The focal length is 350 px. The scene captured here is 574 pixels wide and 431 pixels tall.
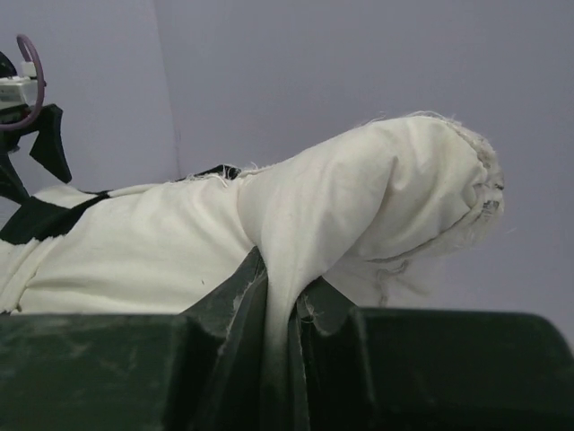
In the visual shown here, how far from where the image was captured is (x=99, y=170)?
32.62 inches

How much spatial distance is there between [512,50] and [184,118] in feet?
2.309

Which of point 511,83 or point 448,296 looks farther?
point 448,296

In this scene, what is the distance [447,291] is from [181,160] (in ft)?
2.396

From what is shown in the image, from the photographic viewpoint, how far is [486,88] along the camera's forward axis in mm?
406

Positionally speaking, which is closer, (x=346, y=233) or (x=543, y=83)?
(x=346, y=233)

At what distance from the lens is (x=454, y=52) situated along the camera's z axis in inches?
16.45

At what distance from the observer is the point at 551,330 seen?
33 mm

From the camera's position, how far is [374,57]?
0.485 meters

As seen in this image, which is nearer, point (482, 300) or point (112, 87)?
point (482, 300)

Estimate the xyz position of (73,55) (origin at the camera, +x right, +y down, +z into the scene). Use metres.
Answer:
(-0.425, -0.327, 0.696)

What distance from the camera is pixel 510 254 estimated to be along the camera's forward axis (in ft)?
1.494

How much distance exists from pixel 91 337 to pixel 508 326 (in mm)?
39

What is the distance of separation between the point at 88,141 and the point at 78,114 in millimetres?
63

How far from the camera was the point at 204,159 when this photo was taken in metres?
0.880

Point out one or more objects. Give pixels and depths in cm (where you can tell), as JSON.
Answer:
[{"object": "pillow", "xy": [359, 197], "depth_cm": 11.5}, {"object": "cover", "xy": [36, 220]}]

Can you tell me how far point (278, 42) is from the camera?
0.589 meters

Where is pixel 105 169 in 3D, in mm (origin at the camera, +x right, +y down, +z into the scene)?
(-431, -115, 838)
